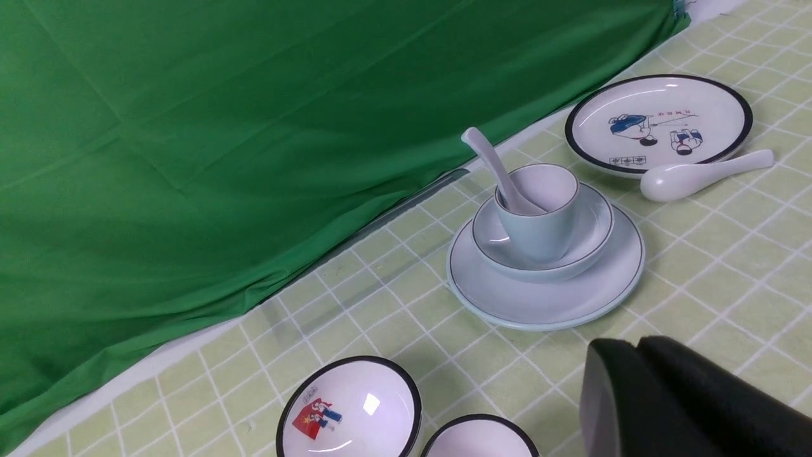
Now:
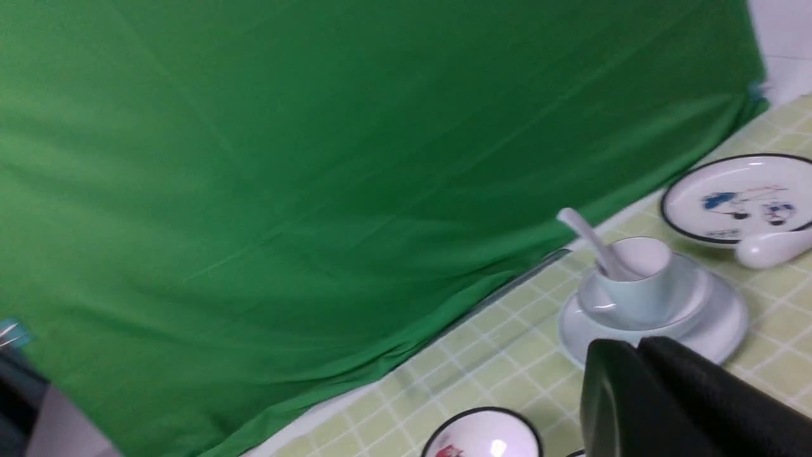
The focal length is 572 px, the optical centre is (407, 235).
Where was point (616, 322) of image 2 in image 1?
[510, 258]
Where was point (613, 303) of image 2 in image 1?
[507, 237]
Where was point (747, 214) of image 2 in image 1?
[655, 141]
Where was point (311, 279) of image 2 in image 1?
[158, 196]
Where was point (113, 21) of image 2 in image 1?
out of view
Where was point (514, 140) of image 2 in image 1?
[412, 38]
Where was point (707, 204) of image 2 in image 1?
[614, 127]
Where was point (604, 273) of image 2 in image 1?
[503, 204]
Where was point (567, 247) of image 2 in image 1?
[465, 167]
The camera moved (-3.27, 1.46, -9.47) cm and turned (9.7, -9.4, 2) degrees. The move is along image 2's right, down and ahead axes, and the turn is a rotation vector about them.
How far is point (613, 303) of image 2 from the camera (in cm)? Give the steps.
Match in image 1: (507, 237)
Lens distortion: small
With the camera's turn undone = (507, 237) rotated by (-9.7, 9.4, -2) degrees = (612, 332)
Parallax in y = 332 - 303 = 29 px
Pixels from centre = 332 - 235 = 97 px
Depth = (focal length * move down - pixels from centre * move ahead) / parallax = (572 * 1.46 - 97 * (-9.47)) / 29 = (835.12 - (-918.59)) / 29 = 1753.71 / 29 = 60.5 cm
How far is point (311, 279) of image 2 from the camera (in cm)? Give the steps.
Match in image 1: (158, 196)
Lens distortion: small
With the camera's turn undone = (158, 196) rotated by (-9.7, 9.4, -2) degrees = (263, 299)
Parallax in x = 263 - 311 = -48 px
Pixels from centre = 263 - 407 = -144 px
Depth = (focal length * move right - pixels from centre * move ahead) / parallax = (572 * (-3.27) - (-144) * (-9.47)) / (-48) = (-1870.44 - 1363.68) / (-48) = -3234.12 / (-48) = 67.4 cm
